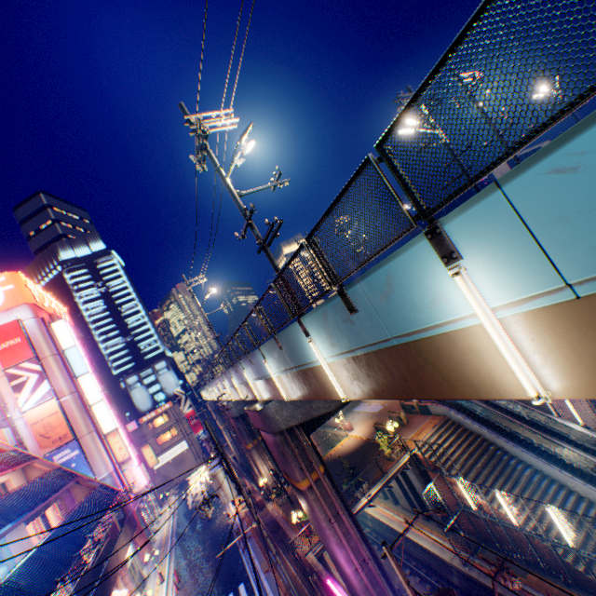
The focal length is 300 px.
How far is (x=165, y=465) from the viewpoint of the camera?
5244 cm

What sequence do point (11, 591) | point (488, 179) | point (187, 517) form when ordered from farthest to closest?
point (488, 179) → point (187, 517) → point (11, 591)

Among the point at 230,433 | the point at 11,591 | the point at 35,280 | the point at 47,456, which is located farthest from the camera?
the point at 35,280

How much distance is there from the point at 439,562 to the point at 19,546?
25937mm

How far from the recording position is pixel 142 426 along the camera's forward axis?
5300 centimetres

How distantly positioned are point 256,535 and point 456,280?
87.0ft

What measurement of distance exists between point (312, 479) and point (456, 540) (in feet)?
45.1

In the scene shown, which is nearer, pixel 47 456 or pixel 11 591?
pixel 11 591

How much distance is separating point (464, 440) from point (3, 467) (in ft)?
107

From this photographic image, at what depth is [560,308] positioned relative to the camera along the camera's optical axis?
10.2 feet

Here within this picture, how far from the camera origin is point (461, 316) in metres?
4.06

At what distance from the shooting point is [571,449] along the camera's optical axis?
18484 mm

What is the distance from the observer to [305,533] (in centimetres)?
1767

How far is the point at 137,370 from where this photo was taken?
7975cm

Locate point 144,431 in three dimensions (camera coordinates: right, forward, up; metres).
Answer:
(-27.20, 52.91, -23.73)

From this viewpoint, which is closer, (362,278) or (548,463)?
(362,278)

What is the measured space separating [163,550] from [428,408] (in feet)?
94.2

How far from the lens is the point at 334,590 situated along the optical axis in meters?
14.0

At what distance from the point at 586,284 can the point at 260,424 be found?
15.6 meters

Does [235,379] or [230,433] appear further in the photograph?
[230,433]

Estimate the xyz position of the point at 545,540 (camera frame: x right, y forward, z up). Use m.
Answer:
(12.35, 14.88, -12.12)

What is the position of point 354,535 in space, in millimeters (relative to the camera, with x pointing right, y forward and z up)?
(2774, 14672, -11715)

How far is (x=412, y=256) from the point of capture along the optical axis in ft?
14.1
